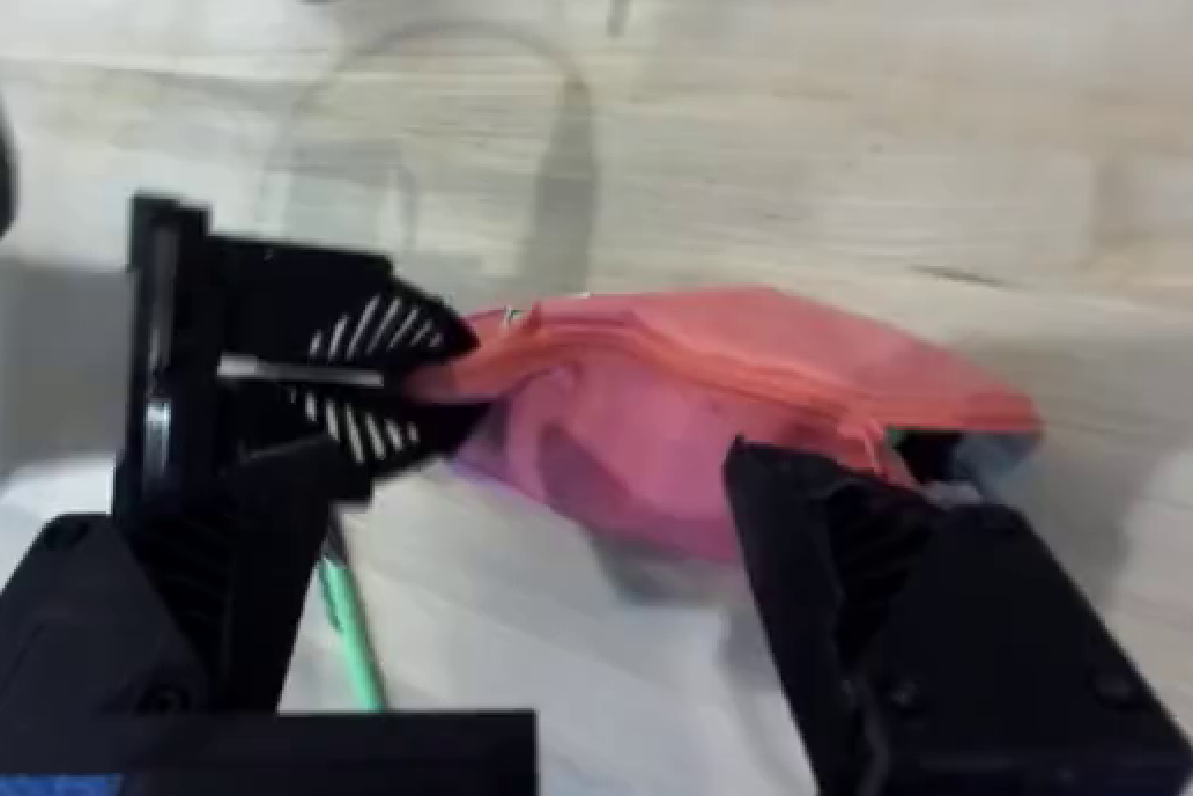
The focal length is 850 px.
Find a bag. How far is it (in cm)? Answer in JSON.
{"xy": [745, 401], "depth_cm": 25.3}
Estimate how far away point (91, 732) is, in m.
0.101
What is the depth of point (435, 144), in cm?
40.0
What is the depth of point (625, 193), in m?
0.358
